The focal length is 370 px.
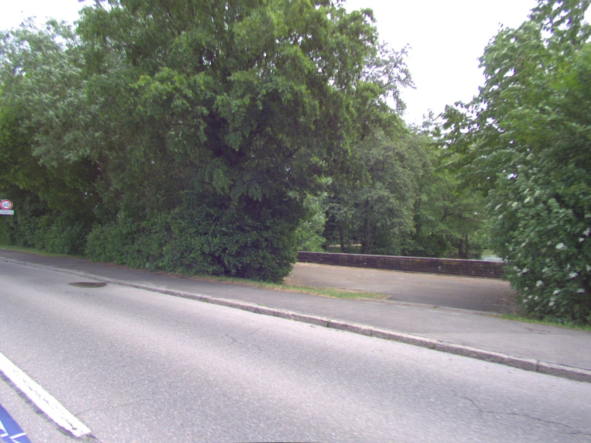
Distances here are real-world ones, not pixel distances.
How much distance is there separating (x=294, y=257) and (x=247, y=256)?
6.57 ft

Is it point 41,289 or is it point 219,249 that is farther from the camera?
point 219,249

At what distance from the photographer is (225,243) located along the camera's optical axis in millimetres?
11438

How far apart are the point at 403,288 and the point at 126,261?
10.9m

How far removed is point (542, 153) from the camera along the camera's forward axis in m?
8.39

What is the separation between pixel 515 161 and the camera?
9.03 m

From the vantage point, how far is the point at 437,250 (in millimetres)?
41308

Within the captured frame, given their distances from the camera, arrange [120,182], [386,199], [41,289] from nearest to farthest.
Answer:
[41,289]
[120,182]
[386,199]

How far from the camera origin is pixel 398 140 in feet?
39.8

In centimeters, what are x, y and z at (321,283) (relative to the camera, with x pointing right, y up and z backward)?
(104, -245, -1502)

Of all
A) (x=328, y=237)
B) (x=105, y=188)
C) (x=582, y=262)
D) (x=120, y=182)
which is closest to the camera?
(x=582, y=262)

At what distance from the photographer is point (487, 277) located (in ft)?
51.7

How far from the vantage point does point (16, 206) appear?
2539cm

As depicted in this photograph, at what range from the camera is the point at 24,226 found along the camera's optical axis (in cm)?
2782

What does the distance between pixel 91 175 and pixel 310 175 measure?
10620 millimetres

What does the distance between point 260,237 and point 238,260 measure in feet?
3.42

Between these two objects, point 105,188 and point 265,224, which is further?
point 105,188

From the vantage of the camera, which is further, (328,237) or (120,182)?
(328,237)

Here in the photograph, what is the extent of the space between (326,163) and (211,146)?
12.8ft

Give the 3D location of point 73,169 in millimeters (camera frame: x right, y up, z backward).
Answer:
(-9109, 2082, -14761)

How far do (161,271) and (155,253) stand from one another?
73cm

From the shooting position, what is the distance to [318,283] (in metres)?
14.9

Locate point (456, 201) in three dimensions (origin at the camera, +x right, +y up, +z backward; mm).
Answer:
(17430, 2097, -40699)
